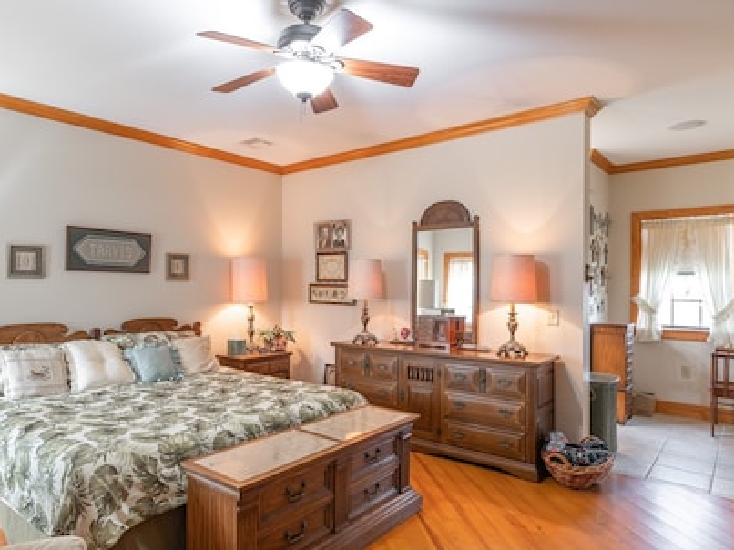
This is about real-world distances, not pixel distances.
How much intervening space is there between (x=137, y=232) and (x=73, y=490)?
2841 millimetres

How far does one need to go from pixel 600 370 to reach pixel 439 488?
8.99 ft

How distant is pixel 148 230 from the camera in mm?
4420

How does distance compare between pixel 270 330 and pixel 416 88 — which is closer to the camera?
pixel 416 88

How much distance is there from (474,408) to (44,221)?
356 cm

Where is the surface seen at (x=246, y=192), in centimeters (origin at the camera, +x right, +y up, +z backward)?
(-128, 86, -534)

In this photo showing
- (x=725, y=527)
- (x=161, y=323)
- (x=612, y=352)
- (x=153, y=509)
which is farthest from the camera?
(x=612, y=352)

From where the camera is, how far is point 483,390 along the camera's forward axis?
3867mm

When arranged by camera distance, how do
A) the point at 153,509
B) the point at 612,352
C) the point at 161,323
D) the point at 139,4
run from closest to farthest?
the point at 153,509, the point at 139,4, the point at 161,323, the point at 612,352

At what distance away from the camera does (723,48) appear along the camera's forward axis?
3213mm

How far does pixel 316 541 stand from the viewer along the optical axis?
7.77ft

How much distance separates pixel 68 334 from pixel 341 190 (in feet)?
9.35

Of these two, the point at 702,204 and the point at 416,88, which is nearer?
the point at 416,88

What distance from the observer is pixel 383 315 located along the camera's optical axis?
4.96m

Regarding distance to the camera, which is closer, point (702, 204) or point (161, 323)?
point (161, 323)

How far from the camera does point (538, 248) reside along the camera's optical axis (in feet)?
13.7

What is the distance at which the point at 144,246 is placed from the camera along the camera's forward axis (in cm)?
435

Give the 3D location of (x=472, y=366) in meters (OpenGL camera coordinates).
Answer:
(0.77, -0.70, -3.92)

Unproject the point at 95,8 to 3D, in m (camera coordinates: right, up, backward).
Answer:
(-1.34, 1.31, -2.50)

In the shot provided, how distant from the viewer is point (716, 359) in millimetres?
5087

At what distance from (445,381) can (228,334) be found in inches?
90.9

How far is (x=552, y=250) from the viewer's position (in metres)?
4.10

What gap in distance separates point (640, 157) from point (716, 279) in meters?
1.46
